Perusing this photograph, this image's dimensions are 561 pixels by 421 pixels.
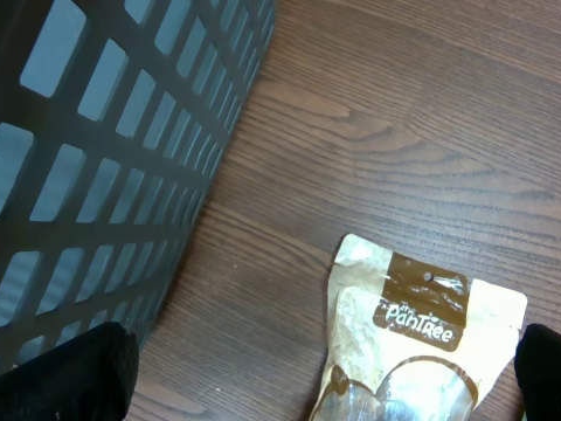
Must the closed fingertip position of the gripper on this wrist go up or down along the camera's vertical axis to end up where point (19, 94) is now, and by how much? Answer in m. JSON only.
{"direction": "up", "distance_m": 0.065}

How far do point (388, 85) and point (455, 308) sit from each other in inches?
7.74

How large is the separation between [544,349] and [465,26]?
330 millimetres

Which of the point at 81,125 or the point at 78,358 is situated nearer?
the point at 78,358

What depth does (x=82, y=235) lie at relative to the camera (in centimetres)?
16.2

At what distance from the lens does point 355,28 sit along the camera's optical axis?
0.335 metres

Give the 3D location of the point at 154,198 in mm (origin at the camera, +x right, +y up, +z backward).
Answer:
(-69, 7, -217)

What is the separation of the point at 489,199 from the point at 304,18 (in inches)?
9.00

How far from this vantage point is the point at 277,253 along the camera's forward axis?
12.92 inches

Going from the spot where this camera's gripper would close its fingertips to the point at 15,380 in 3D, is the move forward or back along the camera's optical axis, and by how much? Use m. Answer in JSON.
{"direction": "back", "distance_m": 0.026}

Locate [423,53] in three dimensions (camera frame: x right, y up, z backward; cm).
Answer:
(12.7, 13.9, -32.5)

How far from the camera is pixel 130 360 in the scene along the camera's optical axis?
0.099m

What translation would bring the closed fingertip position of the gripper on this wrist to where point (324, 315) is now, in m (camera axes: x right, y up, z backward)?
(0.030, -0.055, -0.224)

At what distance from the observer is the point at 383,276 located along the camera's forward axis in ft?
1.001

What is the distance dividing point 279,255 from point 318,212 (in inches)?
1.96

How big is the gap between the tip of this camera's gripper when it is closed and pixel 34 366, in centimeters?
5.7

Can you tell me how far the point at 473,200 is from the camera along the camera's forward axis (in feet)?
1.016

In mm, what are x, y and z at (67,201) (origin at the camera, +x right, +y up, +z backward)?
(-76, 3, -143)

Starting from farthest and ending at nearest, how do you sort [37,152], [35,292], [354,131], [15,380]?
[354,131] > [35,292] > [37,152] > [15,380]

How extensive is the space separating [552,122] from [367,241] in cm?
19.0

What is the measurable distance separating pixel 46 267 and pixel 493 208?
31.2 cm

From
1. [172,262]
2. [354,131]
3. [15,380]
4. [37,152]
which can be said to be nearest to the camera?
[15,380]

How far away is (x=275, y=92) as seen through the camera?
339mm

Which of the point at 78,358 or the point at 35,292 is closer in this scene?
the point at 78,358

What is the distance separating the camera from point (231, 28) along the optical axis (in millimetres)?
226

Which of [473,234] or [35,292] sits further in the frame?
[473,234]

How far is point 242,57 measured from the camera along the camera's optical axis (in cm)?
26.5
